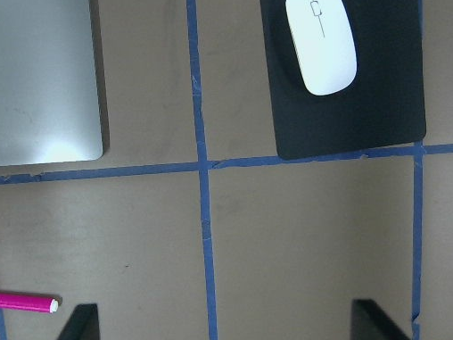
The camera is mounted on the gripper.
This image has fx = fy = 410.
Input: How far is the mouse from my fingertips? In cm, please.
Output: 33.1 cm.
